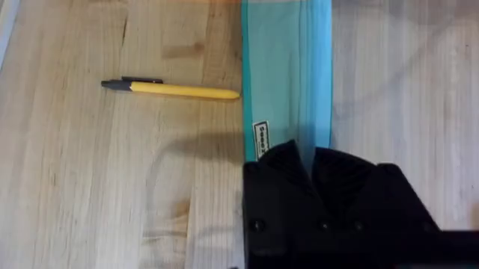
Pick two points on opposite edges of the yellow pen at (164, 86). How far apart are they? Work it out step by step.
True size ~ 14.6 cm
Edges: (102, 81), (238, 93)
Apparent size = sqrt((238 - 102)**2 + (93 - 81)**2) = 137 px
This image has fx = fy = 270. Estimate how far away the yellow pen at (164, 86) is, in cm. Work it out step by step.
Depth = focal length * true size / apparent size = 270 * 14.6 / 137 = 28.8 cm
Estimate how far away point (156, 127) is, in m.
0.289
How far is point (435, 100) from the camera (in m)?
0.280
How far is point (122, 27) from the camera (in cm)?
30.2
